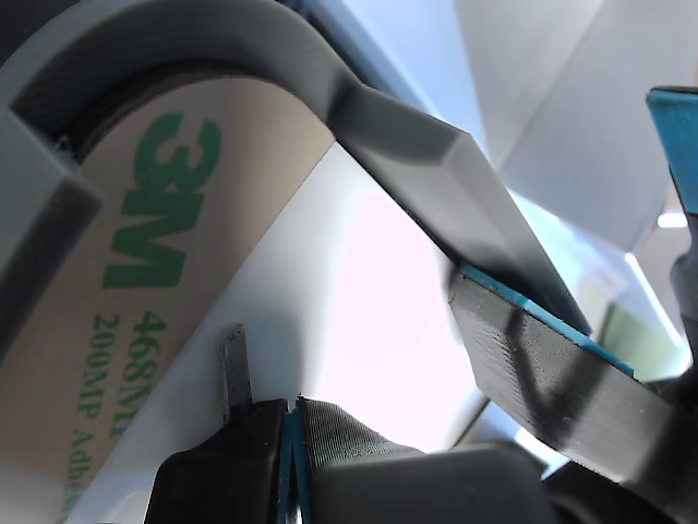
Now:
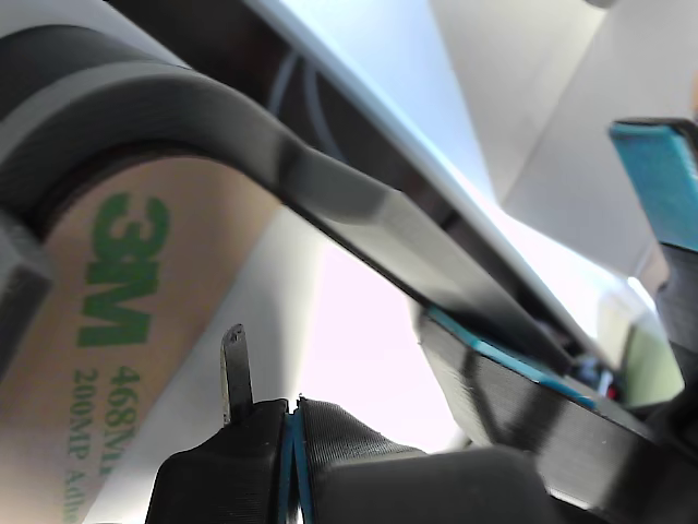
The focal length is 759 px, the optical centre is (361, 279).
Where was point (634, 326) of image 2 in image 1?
[613, 305]
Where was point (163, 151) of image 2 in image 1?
[219, 70]
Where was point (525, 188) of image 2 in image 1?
[520, 157]
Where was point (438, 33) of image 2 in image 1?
out of view
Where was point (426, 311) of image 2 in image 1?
[458, 269]
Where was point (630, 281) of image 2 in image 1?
[627, 256]
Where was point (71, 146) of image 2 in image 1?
[116, 57]
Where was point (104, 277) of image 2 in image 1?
[141, 208]
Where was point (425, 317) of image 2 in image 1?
[457, 274]
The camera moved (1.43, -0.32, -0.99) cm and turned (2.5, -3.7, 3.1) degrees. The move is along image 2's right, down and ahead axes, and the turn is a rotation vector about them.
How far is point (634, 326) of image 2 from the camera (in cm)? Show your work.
Match in image 1: (613, 305)
Lens distortion: too large to triangulate
Depth by eye ~ 50.0 cm
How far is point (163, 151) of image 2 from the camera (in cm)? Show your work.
Match in image 1: (219, 70)
Lens distortion: too large to triangulate
Depth by eye ~ 9.9 cm
